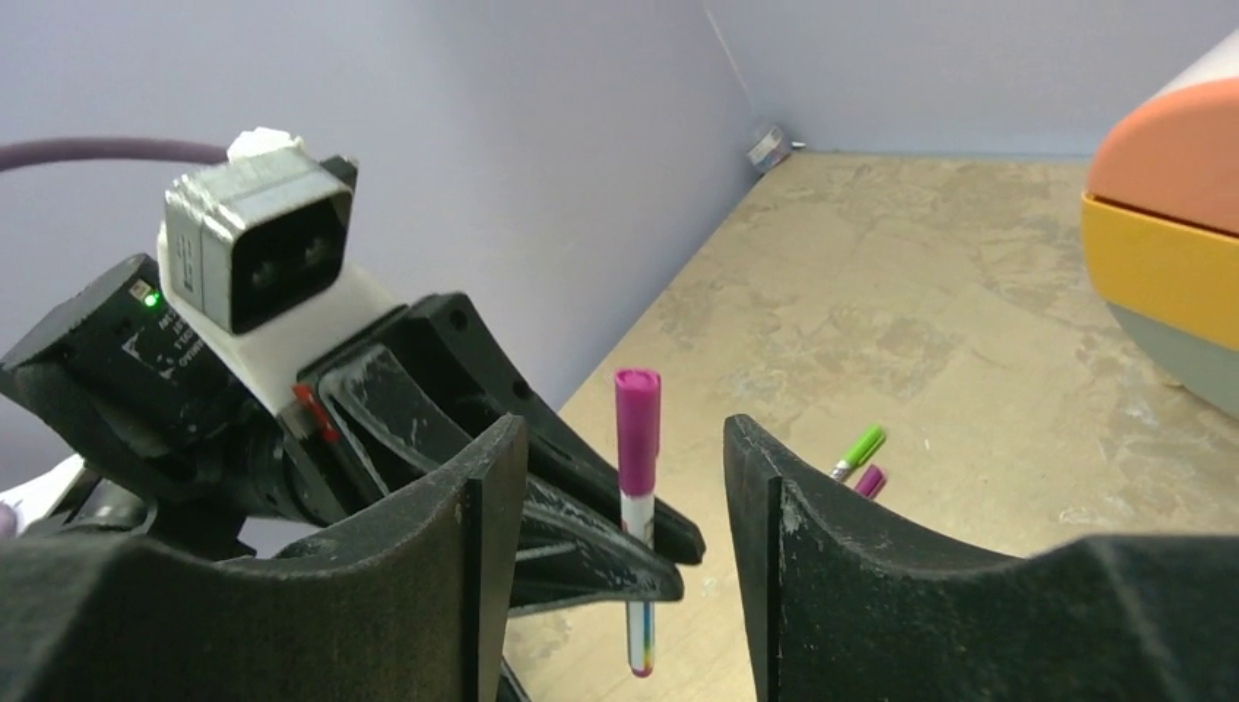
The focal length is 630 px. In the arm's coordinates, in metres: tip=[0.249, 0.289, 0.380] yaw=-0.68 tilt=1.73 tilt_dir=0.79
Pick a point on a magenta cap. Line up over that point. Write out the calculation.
Magenta cap: pixel (639, 383)
Going straight down, the gripper lands: below the image
Error right in the image ≈ 0.002 m
Error up in the image ≈ 0.017 m
Image right, in the arm's axes = (cos(yaw), sin(yaw)) = (cos(-0.68), sin(-0.68)) = (0.778, -0.629)
Image up, in the arm's axes = (-sin(yaw), cos(yaw)) = (0.629, 0.778)
Move = error right × image right + error up × image up = 0.002 × (0.778, -0.629) + 0.017 × (0.629, 0.778) = (0.012, 0.012) m
Goal = tip + move = (0.249, 0.289) + (0.012, 0.012) = (0.261, 0.301) m
Length of the move = √(0.012² + 0.012²) = 0.017 m
Already lined up (within 0.02 m)? 0.017 < 0.02, so yes
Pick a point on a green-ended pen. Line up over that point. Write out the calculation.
Green-ended pen: pixel (862, 452)
Going straight down, the gripper lands: below the image
Error right in the image ≈ 0.005 m
Error up in the image ≈ 0.243 m
Image right, in the arm's axes = (cos(yaw), sin(yaw)) = (cos(-0.68), sin(-0.68)) = (0.778, -0.629)
Image up, in the arm's axes = (-sin(yaw), cos(yaw)) = (0.629, 0.778)
Move = error right × image right + error up × image up = 0.005 × (0.778, -0.629) + 0.243 × (0.629, 0.778) = (0.157, 0.186) m
Goal = tip + move = (0.249, 0.289) + (0.157, 0.186) = (0.406, 0.475) m
Length of the move = √(0.157² + 0.186²) = 0.243 m
Already lined up (within 0.02 m)? 0.243 ≥ 0.02, so no
